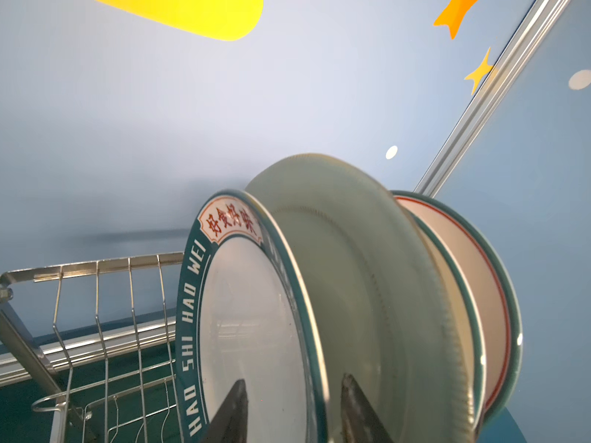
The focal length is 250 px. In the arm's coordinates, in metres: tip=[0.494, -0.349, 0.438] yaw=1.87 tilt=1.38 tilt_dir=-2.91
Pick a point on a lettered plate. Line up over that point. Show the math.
Lettered plate: at (237, 297)
Where the gripper would land: (293, 380)
Offset right in the image ≈ -0.025 m
Offset up in the image ≈ 0.061 m
Image right, in the arm's axes = (cos(yaw), sin(yaw)) = (cos(1.87), sin(1.87)) = (-0.295, 0.956)
Image up, in the arm's axes = (-sin(yaw), cos(yaw)) = (-0.956, -0.295)
Move = offset right · image right + offset up · image up = -0.025 · (-0.295, 0.956) + 0.061 · (-0.956, -0.295) = (-0.051, -0.042) m
Target = tip + move = (0.494, -0.349) + (-0.051, -0.042) = (0.443, -0.391) m
Distance to move = √((-0.051)² + (-0.042)²) = 0.066 m
Lined up before the move (within 0.02 m)? 0.066 ≥ 0.02, so no
